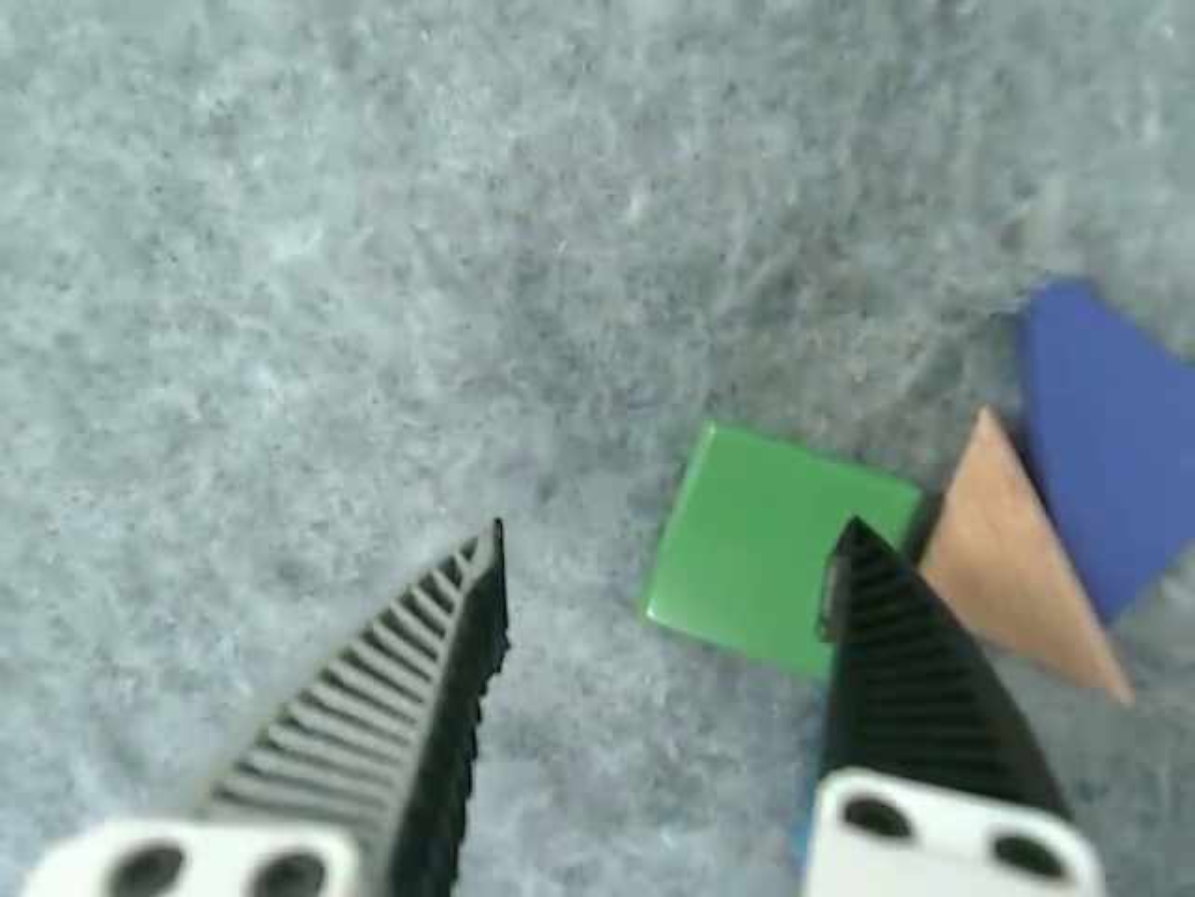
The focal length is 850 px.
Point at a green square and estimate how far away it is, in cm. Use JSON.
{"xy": [766, 505], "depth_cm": 12.1}
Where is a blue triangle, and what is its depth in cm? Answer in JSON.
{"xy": [1110, 397], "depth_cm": 11.8}
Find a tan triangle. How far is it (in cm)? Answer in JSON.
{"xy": [994, 559], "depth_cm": 11.9}
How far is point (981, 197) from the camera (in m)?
0.121
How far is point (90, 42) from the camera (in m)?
0.121
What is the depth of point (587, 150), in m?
0.121
